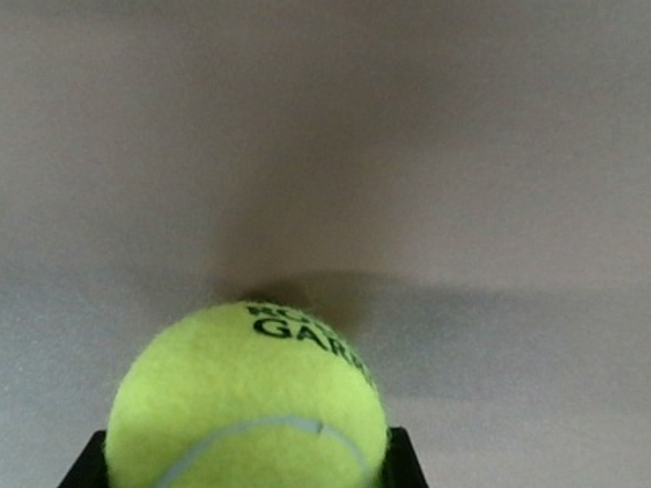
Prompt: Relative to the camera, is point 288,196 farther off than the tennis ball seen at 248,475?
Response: Yep.

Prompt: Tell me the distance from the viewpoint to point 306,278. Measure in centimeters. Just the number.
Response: 15.7

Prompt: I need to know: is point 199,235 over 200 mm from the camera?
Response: Nope.

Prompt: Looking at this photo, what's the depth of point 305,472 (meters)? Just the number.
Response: 0.119

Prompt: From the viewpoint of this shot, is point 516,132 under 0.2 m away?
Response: Yep.

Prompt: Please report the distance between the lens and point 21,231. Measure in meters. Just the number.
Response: 0.158

